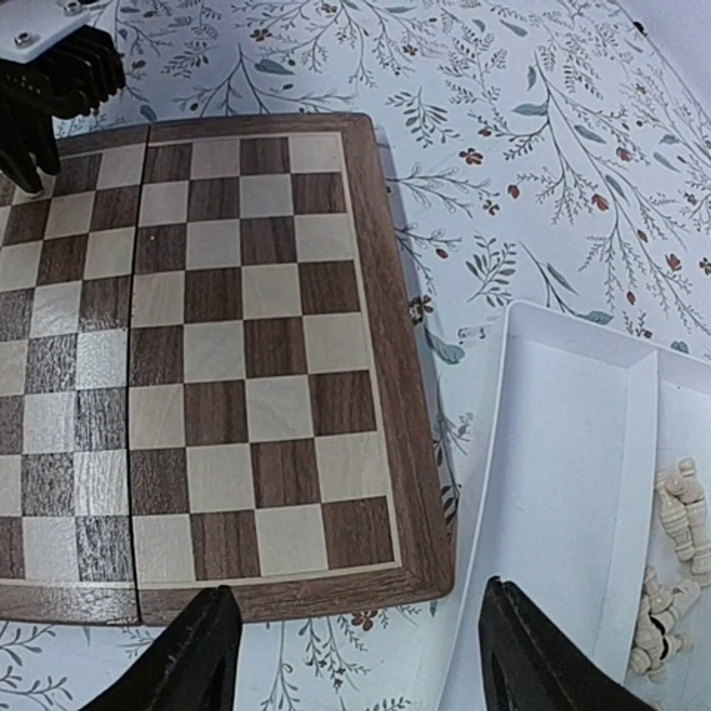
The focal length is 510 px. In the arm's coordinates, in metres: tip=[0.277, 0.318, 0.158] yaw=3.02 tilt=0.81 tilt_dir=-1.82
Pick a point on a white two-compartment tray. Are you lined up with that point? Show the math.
White two-compartment tray: at (603, 408)
Going straight down, the gripper lands at: (321, 572)
Offset right in the image ≈ 0.171 m
Offset up in the image ≈ 0.079 m
Image right, in the arm's axes = (cos(yaw), sin(yaw)) = (cos(3.02), sin(3.02)) = (-0.993, 0.121)
Image up, in the arm's axes = (-sin(yaw), cos(yaw)) = (-0.121, -0.993)
Move = offset right × image right + offset up × image up = 0.171 × (-0.993, 0.121) + 0.079 × (-0.121, -0.993) = (-0.179, -0.058) m
New position = tip + move = (0.277, 0.318) + (-0.179, -0.058) = (0.098, 0.260) m
Distance to move = √((-0.179)² + (-0.058)²) = 0.188 m
Lined up (within 0.02 m)? 0.188 ≥ 0.02, so no
